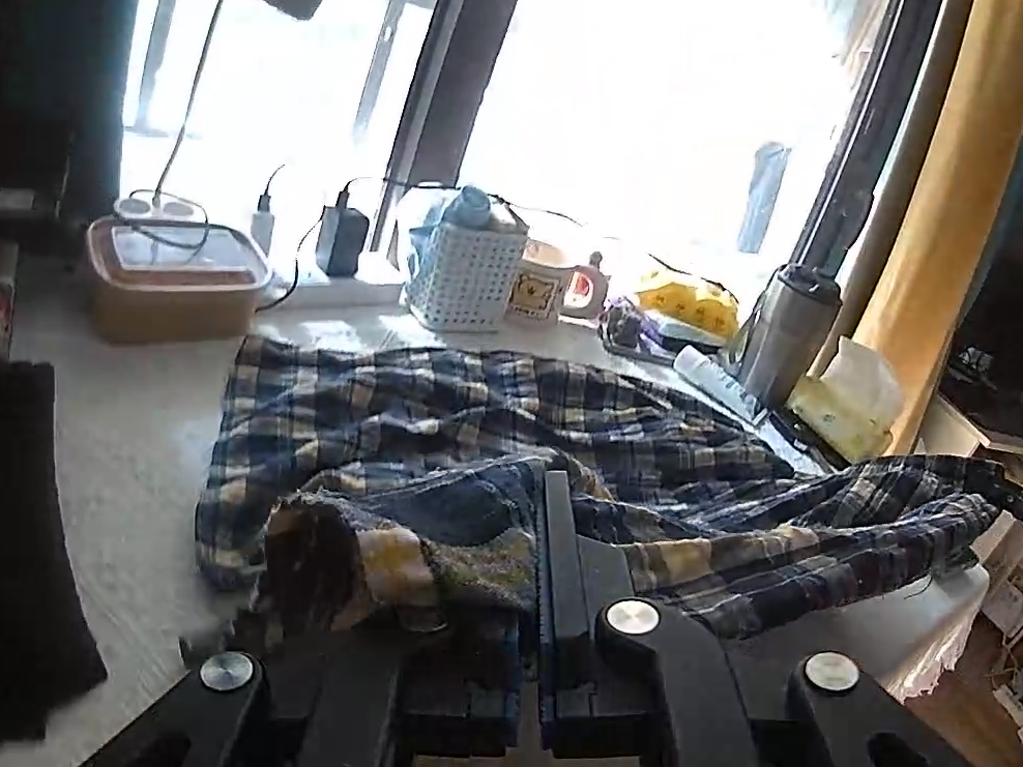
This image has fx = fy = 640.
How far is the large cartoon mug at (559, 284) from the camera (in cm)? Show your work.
Actual span ~ 7.8 cm
Edge pixels: (552, 320), (566, 254)
Span in the image = sqrt((566 - 552)**2 + (320 - 254)**2) = 67 px
Depth = focal length * actual span / span in the image = 640 * 7.8 / 67 = 74.5 cm
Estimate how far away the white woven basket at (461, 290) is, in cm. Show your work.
Actual span ~ 10.8 cm
Edge pixels: (445, 330), (476, 230)
Span in the image = sqrt((476 - 445)**2 + (330 - 230)**2) = 105 px
Depth = focal length * actual span / span in the image = 640 * 10.8 / 105 = 65.8 cm
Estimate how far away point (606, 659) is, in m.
0.081
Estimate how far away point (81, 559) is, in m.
0.264
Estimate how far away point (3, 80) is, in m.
0.361
